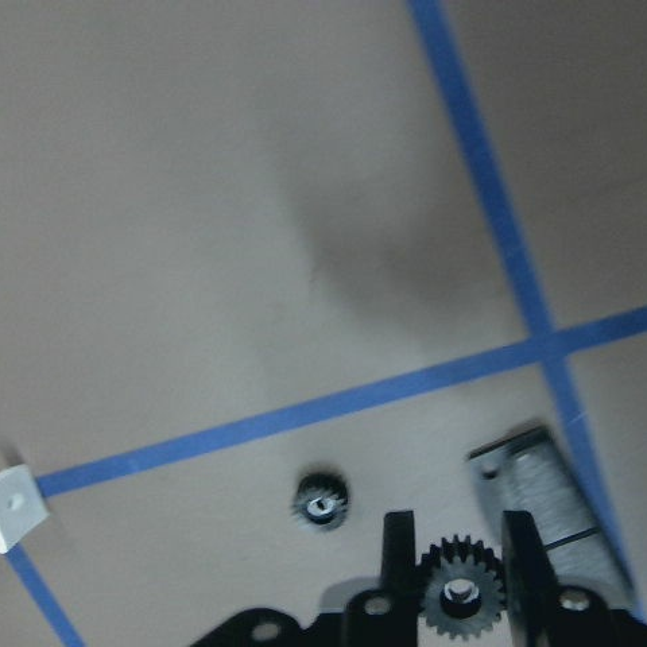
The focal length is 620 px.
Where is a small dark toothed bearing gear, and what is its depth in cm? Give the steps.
Position in the image: (461, 572)
Edges: (425, 589), (501, 585)
Size in pixels = sqrt((501 - 425)^2 + (589 - 585)^2) = 76 px
Real size ≈ 1.9 cm
Distance = focal length * real size / size in pixels = 620 * 1.9 / 76 = 15.5 cm
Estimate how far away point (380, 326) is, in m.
0.23
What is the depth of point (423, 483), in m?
0.25
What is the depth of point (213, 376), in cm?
23.8
